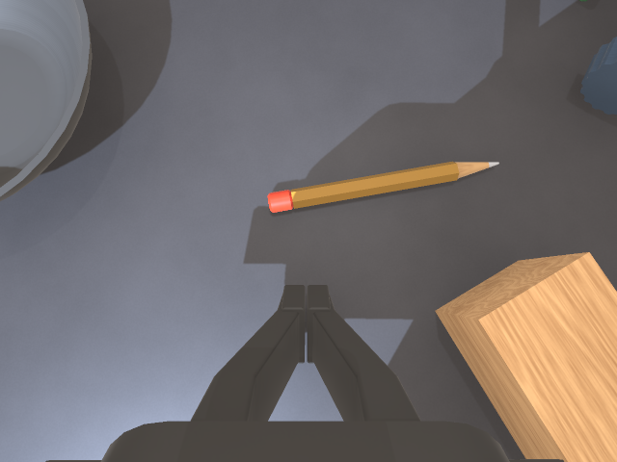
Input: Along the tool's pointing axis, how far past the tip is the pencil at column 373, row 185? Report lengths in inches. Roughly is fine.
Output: 1 inch.
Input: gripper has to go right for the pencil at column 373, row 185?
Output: Yes.
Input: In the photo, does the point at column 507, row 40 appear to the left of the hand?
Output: No.
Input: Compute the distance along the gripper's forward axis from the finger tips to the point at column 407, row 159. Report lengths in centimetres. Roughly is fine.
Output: 4 centimetres.
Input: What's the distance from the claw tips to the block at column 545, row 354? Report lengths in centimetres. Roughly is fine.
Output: 9 centimetres.
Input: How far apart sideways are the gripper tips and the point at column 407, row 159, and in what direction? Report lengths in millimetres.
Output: 49 millimetres right.
